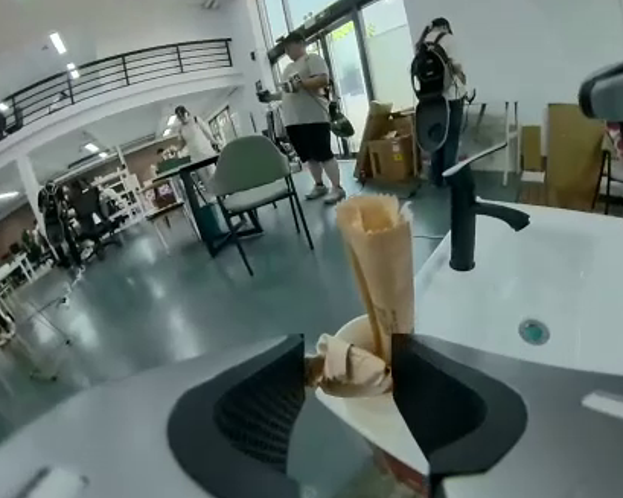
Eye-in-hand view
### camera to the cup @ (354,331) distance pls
0.21 metres

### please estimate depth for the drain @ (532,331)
0.30 metres

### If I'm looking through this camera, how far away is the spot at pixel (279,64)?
4.20 metres

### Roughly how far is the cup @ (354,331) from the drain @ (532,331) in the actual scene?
0.37 metres

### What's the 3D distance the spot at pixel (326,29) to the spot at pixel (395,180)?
3.10 metres

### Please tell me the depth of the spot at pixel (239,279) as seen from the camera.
1.50 metres

